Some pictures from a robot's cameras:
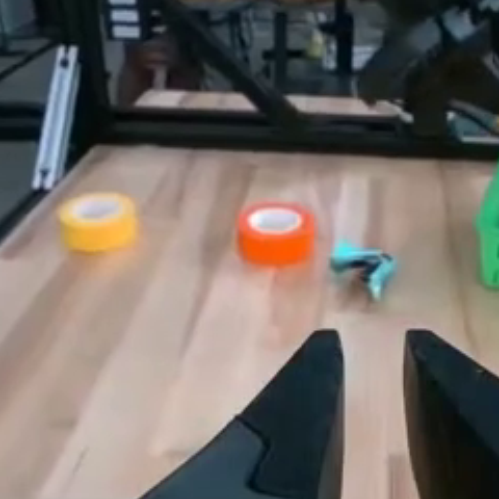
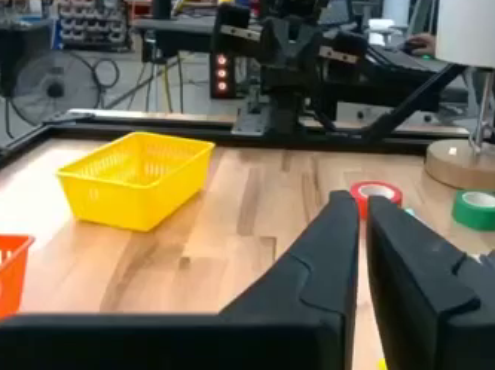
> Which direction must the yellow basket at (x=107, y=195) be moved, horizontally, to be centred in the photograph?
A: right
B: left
A: right
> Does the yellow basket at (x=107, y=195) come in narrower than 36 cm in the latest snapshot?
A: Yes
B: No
A: Yes
